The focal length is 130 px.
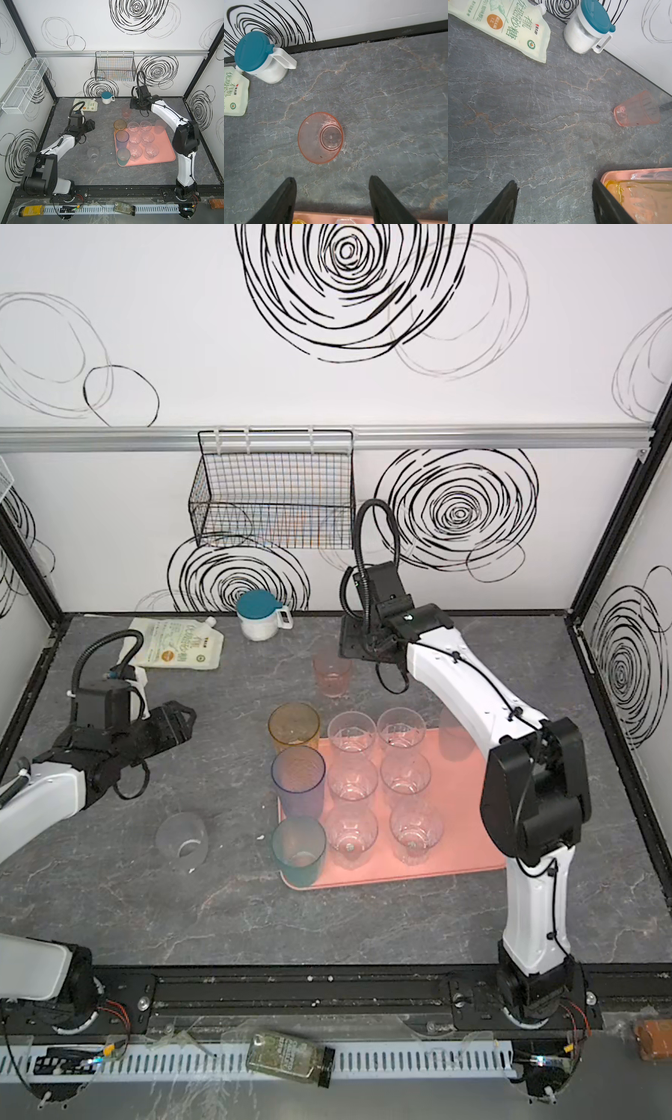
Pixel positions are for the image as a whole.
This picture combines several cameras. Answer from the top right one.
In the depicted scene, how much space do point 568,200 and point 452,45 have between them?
11.65 inches

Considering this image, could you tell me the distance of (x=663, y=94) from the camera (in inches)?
22.31

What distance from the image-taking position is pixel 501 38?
0.734 feet

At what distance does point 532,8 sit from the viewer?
27.6cm

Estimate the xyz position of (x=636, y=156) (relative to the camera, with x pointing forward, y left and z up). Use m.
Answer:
(0.346, -0.206, -0.114)

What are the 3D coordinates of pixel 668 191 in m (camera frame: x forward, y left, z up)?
(0.166, -0.140, -0.096)

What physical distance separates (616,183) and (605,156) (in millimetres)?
54

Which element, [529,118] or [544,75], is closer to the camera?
[529,118]

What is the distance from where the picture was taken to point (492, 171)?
167 millimetres

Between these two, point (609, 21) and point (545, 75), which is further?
point (609, 21)

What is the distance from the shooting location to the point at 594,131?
289mm

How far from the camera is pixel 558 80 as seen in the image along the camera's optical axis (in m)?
0.277

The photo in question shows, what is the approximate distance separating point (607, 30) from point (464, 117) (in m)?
0.321

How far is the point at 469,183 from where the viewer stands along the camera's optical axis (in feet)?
0.496

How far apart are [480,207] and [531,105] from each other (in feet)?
0.493

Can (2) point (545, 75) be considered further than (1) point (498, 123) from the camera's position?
Yes

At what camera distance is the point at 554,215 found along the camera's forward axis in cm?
19.3

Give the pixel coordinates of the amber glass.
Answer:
(658, 195)
